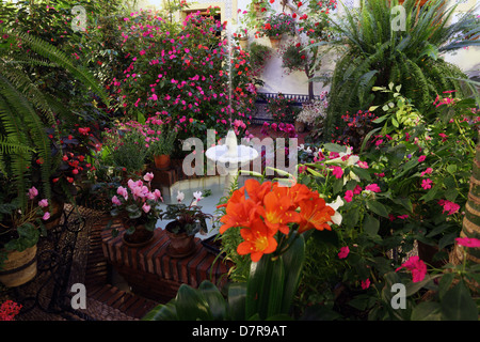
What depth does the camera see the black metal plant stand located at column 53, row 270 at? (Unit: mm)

It's about 2759mm away.

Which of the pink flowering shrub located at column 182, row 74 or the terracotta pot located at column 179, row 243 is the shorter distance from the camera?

The closer one is the terracotta pot.

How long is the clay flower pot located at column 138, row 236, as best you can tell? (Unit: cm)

About 20cm.

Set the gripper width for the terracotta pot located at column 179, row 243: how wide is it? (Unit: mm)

Around 187mm across.

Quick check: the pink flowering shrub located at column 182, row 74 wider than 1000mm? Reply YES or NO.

YES

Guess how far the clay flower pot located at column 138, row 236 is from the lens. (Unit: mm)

Somewhere near 2711mm.

